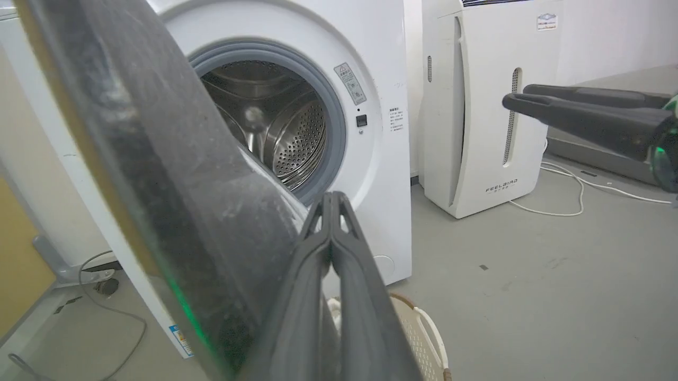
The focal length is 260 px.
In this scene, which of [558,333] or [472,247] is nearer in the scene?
[558,333]

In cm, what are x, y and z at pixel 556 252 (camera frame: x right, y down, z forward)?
(64.9, 19.9, 74.0)

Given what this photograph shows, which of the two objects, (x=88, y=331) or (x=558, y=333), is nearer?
(x=558, y=333)

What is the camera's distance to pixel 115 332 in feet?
2.390

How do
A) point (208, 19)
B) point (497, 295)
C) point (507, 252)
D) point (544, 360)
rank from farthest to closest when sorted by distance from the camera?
point (507, 252) > point (497, 295) > point (544, 360) > point (208, 19)

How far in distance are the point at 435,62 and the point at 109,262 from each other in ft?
4.504

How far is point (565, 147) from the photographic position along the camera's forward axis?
120.7 cm

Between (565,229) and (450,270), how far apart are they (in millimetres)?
426

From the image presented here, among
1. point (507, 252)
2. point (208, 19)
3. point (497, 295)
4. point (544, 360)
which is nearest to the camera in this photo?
point (208, 19)

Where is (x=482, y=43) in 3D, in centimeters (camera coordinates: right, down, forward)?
(39.3, -38.2, 67.8)

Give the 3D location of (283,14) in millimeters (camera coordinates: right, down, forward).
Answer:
(-86, -274, 408)

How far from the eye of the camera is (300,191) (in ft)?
1.813

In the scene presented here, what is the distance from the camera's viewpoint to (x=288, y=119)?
0.836 m

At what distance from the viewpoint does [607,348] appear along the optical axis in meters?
0.490

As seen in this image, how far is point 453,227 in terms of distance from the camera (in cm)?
92.1

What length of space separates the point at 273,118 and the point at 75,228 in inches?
32.68

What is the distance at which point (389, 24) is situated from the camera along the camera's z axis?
1.464ft

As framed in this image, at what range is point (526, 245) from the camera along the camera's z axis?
78.6 cm

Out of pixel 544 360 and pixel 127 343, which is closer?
pixel 544 360

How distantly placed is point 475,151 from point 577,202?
0.493 meters

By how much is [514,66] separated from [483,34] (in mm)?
150

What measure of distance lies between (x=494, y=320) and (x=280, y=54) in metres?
0.732

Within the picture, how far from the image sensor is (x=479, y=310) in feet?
2.061
